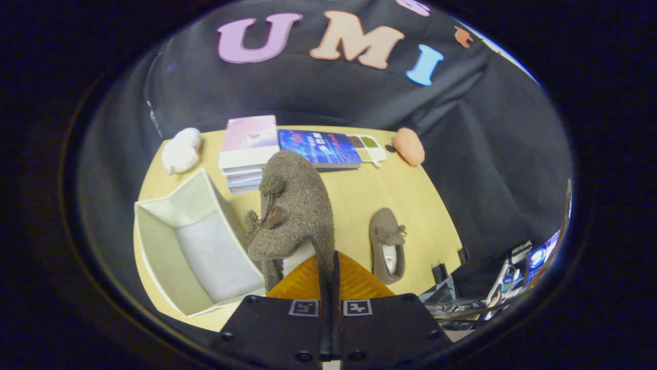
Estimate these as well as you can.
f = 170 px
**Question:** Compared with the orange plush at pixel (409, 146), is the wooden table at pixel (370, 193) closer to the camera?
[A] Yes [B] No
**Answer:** A

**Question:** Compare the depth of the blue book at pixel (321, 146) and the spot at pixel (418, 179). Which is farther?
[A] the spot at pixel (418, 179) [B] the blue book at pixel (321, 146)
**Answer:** A

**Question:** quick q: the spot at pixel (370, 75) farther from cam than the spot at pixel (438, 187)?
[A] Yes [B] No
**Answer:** B

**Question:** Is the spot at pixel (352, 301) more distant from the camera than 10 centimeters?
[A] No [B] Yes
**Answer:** A

